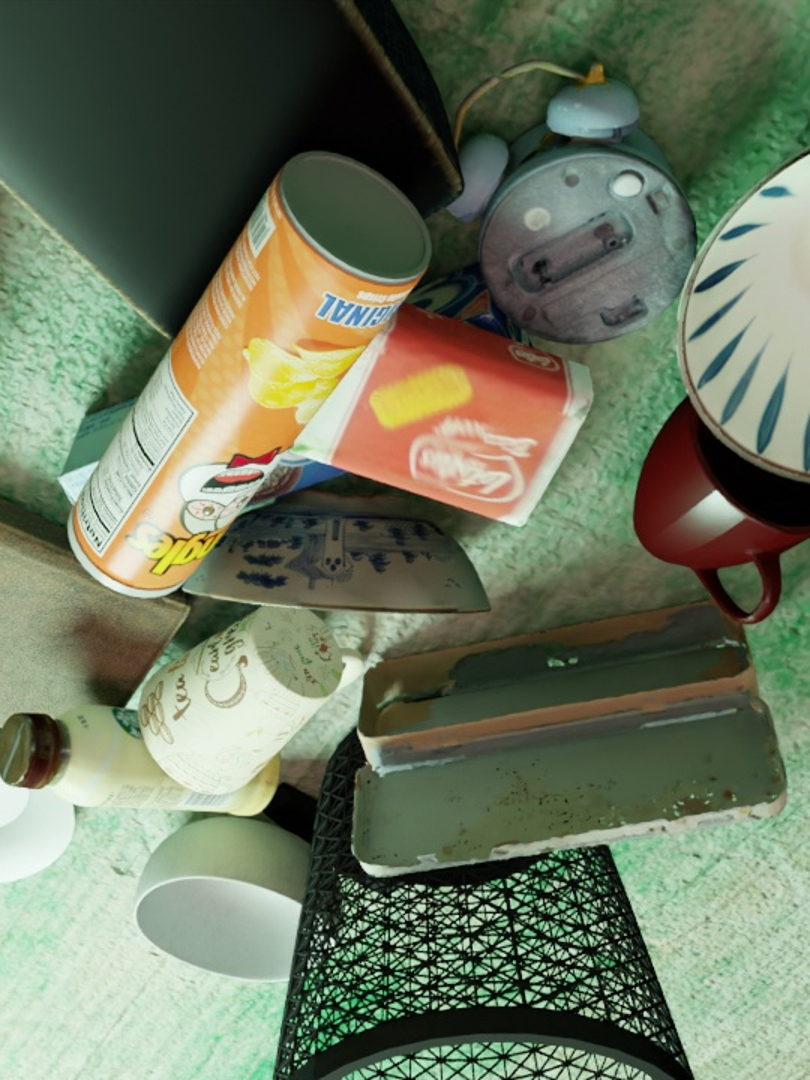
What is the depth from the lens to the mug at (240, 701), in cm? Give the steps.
Edge pixels: (159, 765), (317, 614)
Physical size across the view ≈ 12.1 cm
Apparent size = √((317 - 159)² + (765 - 614)²) = 219 px
Focal length ≈ 1380 px
Depth = focal length × physical size / apparent size = 1380 × 12.1 / 219 = 76.2 cm
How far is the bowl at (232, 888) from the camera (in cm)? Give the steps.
Edge pixels: (135, 898), (303, 898)
Physical size across the view ≈ 10.9 cm
Apparent size = 303 - 135 = 168 px
Depth = focal length × physical size / apparent size = 1380 × 10.9 / 168 = 89.5 cm
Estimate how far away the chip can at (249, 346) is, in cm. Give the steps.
Edge pixels: (382, 174), (106, 587)
Physical size across the view ≈ 20.1 cm
Apparent size = √((382 - 106)² + (587 - 174)²) = 497 px
Depth = focal length × physical size / apparent size = 1380 × 20.1 / 497 = 55.8 cm
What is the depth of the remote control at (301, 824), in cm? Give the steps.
Edge pixels: (283, 783), (418, 877)
Physical size across the view ≈ 10.8 cm
Apparent size = √((418 - 283)² + (877 - 783)²) = 165 px
Depth = focal length × physical size / apparent size = 1380 × 10.8 / 165 = 90.3 cm
